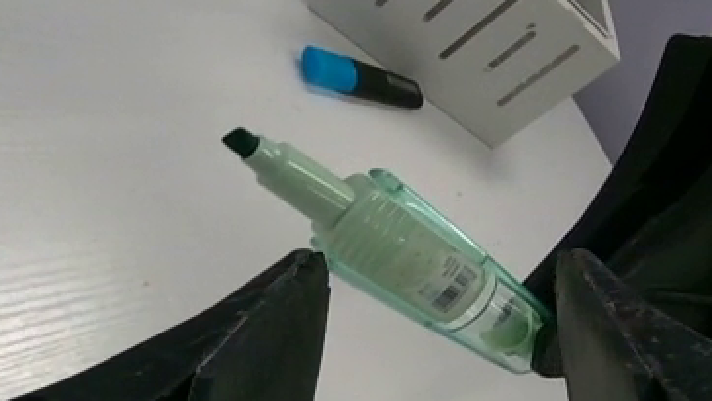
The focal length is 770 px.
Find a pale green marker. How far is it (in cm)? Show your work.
Pixel: (382, 237)
Edges: (354, 282), (421, 198)
Size in pixels = sqrt((421 - 354)^2 + (282 - 198)^2) = 107 px
Real size ≈ 2.5 cm
Distance from the camera = focal length * real size / size in pixels = 770 * 2.5 / 107 = 18.0 cm
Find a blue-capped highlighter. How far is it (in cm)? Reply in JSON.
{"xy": [343, 75], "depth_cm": 48.5}
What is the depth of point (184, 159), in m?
0.369
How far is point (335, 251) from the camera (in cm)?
17.3
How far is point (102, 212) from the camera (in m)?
0.321
